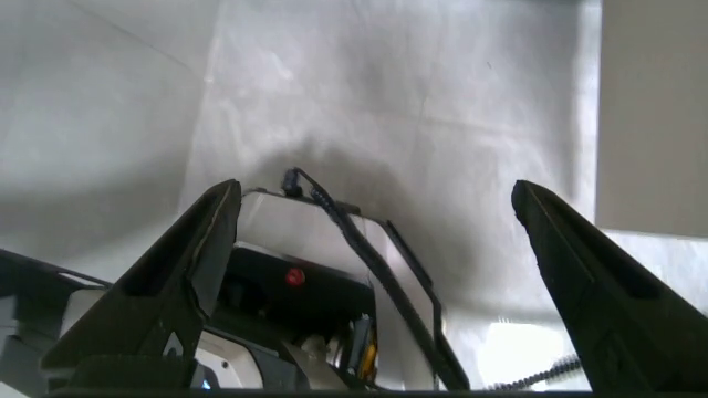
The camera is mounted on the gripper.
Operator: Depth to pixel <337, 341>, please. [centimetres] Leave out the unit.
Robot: 55.8
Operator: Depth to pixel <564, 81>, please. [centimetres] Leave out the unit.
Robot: 70.4
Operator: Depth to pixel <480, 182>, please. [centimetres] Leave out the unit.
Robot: 74.1
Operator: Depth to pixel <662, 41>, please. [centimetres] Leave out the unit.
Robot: 40.0
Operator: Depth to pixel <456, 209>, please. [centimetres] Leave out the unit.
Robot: 75.3
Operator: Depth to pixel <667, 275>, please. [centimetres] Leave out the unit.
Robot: 65.3
